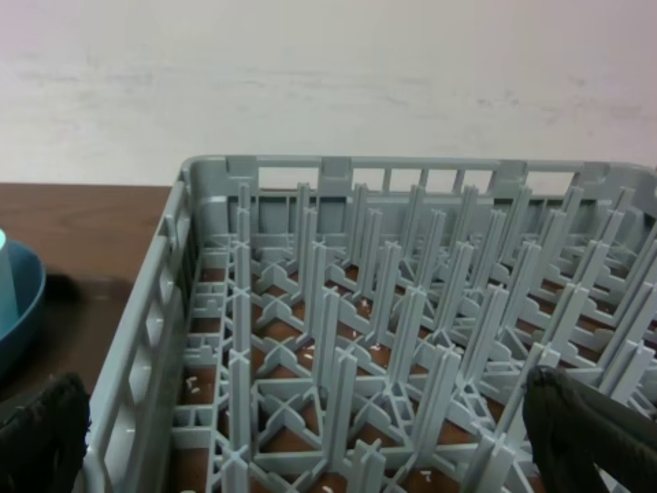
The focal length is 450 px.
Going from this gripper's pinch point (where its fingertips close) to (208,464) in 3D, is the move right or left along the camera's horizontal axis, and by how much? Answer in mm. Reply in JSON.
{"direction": "left", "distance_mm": 63}

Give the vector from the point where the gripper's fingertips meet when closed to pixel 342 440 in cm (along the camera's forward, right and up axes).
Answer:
(15.4, 1.5, -7.3)

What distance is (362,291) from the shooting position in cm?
41.2

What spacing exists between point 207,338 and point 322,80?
357 mm

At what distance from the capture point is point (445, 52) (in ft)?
1.789

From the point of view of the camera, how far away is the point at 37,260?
338mm

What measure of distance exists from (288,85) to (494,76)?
257mm

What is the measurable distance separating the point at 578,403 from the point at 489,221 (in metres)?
0.373

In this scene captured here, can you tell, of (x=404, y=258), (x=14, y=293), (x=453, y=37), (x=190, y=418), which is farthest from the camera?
(x=453, y=37)

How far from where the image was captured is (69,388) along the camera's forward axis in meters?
0.085

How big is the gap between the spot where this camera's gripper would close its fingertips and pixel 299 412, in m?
0.208

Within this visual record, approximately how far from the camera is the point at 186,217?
1.215 feet

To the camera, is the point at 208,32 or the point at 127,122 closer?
the point at 208,32

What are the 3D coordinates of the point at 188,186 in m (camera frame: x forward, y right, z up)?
(0.388, -0.125, 0.053)

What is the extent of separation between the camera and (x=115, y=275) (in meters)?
0.412

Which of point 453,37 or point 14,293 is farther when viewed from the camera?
point 453,37

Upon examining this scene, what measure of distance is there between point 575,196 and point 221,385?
0.387m

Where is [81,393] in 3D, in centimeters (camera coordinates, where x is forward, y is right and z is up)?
(9.0, -5.2, -3.1)

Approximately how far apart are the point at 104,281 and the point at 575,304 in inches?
15.46

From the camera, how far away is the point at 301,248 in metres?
0.420

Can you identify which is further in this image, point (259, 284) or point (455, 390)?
point (259, 284)

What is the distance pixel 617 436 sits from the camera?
0.236 ft

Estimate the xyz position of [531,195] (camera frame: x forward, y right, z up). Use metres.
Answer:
(0.482, 0.213, 0.054)

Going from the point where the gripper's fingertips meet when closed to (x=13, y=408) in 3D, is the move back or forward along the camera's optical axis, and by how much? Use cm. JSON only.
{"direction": "back", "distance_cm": 2.5}

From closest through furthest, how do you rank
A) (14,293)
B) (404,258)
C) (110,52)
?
(14,293) < (404,258) < (110,52)

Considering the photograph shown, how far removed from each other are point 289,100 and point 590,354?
1.368 ft

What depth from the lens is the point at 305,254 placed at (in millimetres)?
415
